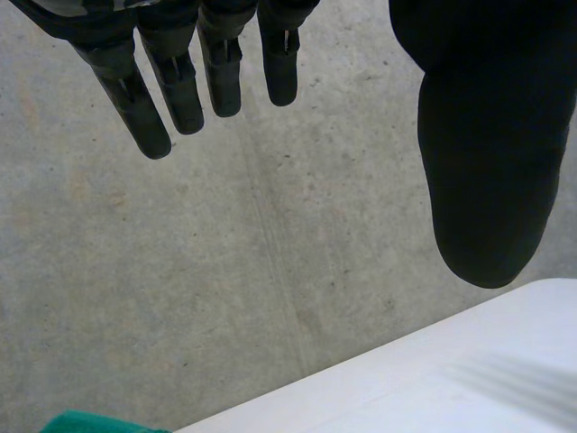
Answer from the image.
Query: i need the depth for the surface at (316, 387)
Measure in cm.
Result: 61.9
Query: What is the depth value of the surface at (59, 320)? Measure in cm.
Result: 57.0
Query: What's the distance to the surface at (182, 378) from the camera position? Measure in cm.
Result: 61.5
Query: how far away is the surface at (48, 339) from the camera in this shot
Measure in cm.
Result: 56.3
Query: Compute the norm of the vector from the surface at (59, 320) to the surface at (48, 339). Measure in cm.
Result: 3.2
